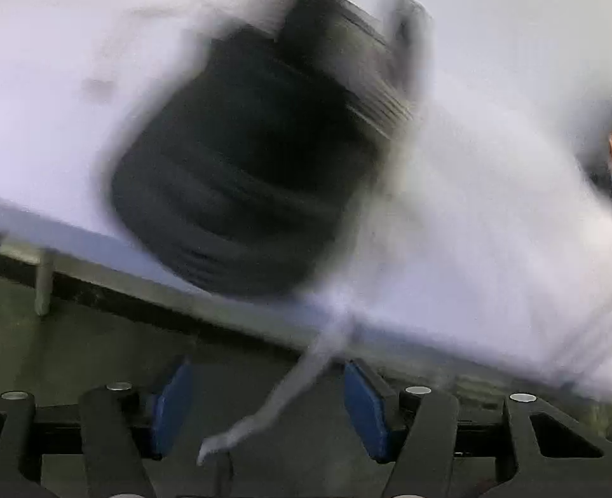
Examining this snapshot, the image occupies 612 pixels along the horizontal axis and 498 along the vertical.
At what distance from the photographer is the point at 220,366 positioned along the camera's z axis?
1108 millimetres

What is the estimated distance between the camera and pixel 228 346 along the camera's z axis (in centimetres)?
115.4

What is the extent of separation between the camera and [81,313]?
1.016m

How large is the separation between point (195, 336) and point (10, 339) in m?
0.447

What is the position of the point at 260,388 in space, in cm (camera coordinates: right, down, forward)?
(-10.7, 33.6, 111.7)

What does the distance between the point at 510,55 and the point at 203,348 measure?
2.993 feet

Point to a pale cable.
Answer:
(317,353)

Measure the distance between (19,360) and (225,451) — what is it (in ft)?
1.595

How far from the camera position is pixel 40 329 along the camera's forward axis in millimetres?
932

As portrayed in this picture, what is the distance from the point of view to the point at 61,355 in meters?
0.923

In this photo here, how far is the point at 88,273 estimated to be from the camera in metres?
1.025

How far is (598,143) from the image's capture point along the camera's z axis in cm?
64.9

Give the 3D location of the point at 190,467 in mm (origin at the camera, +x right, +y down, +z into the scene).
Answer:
(-234, 455, 900)

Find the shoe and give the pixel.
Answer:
(246, 160)

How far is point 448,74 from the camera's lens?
598 millimetres
